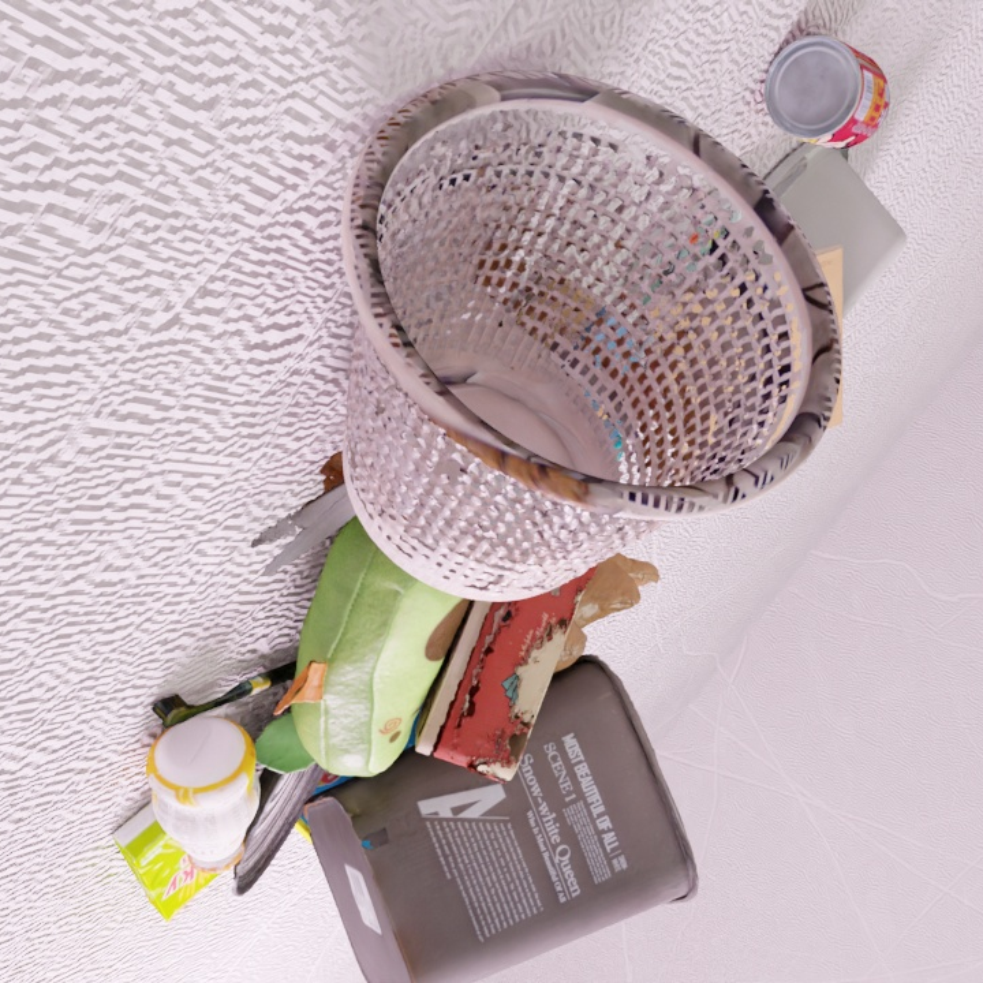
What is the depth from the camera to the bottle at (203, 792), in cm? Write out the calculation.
Edges: (202, 715), (203, 869)
Actual size across the view ~ 9.4 cm
Size in the image = sqrt((203 - 202)**2 + (869 - 715)**2) = 154 px
Focal length ~ 1250 px
Distance = focal length * actual size / size in the image = 1250 * 9.4 / 154 = 76.3 cm
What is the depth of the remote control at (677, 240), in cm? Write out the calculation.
Edges: (627, 263), (739, 263)
Actual size across the view ~ 8.0 cm
Size in the image = 739 - 627 = 112 px
Distance = focal length * actual size / size in the image = 1250 * 8.0 / 112 = 89.3 cm
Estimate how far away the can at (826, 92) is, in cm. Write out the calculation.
Edges: (763, 92), (887, 92)
Actual size across the view ~ 8.4 cm
Size in the image = 887 - 763 = 124 px
Distance = focal length * actual size / size in the image = 1250 * 8.4 / 124 = 84.7 cm
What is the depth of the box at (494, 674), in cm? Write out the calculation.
Edges: (589, 570), (503, 782)
Actual size across the view ~ 14.8 cm
Size in the image = sqrt((589 - 503)**2 + (782 - 570)**2) = 229 px
Distance = focal length * actual size / size in the image = 1250 * 14.8 / 229 = 80.8 cm
